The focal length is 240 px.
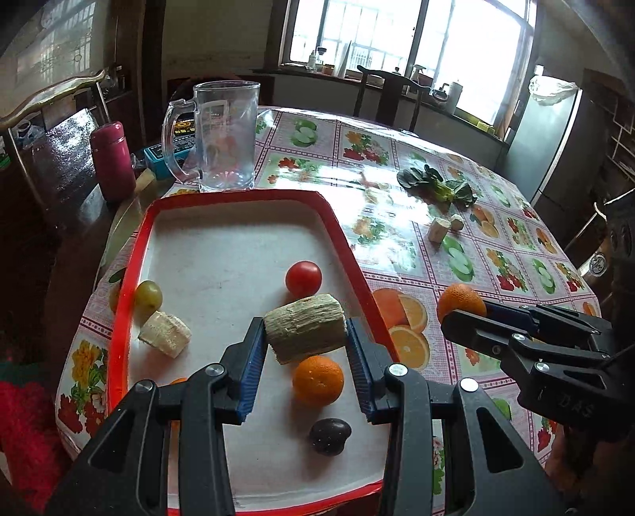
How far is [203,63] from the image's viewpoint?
114.4 cm

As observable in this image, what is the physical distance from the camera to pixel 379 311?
188 millimetres

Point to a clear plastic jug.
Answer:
(222,135)

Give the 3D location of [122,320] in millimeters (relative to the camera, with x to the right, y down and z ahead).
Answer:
(-144, 47, 149)

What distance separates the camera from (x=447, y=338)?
0.385 feet

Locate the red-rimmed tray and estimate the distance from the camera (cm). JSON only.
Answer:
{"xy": [127, 274], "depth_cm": 17.2}

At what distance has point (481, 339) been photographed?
0.314 ft

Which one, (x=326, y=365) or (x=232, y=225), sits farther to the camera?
(x=232, y=225)

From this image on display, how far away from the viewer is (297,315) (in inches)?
4.25

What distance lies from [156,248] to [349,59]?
172.2 centimetres

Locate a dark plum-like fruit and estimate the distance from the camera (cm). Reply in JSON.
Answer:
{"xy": [330, 436], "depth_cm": 12.5}

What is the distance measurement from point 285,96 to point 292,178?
53.20 inches

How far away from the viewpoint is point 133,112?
1.021 meters

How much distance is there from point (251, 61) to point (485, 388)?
182.5cm

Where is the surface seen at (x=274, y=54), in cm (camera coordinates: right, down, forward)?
(-19.4, -132.6, 114.7)

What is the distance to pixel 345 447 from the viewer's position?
0.446ft

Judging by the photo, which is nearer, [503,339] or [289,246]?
[503,339]

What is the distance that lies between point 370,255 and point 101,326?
11.66 inches

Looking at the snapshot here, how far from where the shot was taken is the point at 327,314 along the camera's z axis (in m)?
0.108

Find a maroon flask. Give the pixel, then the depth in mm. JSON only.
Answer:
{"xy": [112, 161], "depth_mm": 280}

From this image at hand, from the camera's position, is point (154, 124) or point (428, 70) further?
point (154, 124)

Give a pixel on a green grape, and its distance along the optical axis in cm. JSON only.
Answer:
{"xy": [148, 295], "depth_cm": 17.3}
